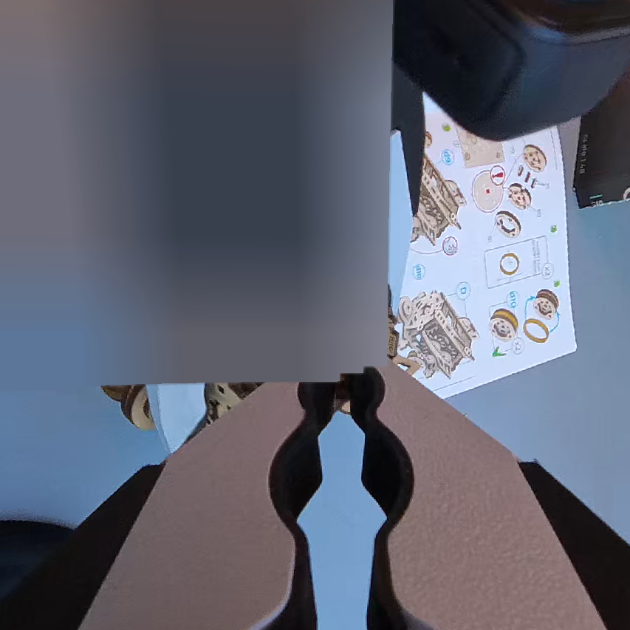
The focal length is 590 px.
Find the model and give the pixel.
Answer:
(132, 404)

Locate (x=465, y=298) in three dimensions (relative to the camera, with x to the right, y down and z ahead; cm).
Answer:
(8.7, -0.5, 34.0)

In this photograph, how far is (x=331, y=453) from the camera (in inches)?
12.11

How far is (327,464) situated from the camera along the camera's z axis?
1.006ft

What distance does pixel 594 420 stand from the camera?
0.382 meters

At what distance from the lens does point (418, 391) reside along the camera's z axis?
11.1 cm

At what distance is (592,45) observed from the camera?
0.114 meters

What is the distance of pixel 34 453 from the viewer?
0.254 metres

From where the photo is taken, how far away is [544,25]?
10.6 centimetres

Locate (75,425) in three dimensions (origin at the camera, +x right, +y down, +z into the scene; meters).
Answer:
(-0.103, 0.052, 0.261)

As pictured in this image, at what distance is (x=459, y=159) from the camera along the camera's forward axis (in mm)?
335
